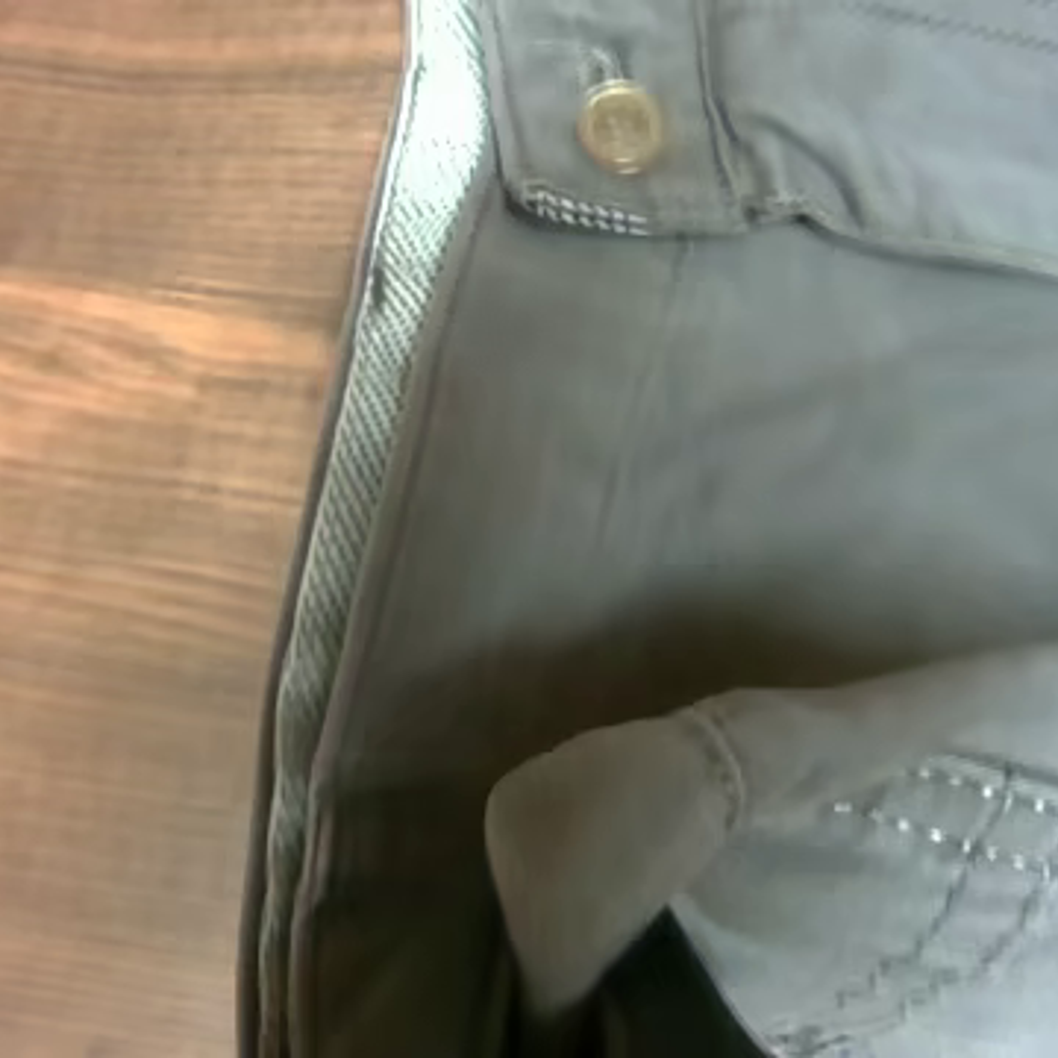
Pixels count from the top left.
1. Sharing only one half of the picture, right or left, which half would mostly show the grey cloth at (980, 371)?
right
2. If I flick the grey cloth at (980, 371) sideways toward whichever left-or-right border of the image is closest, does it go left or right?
right
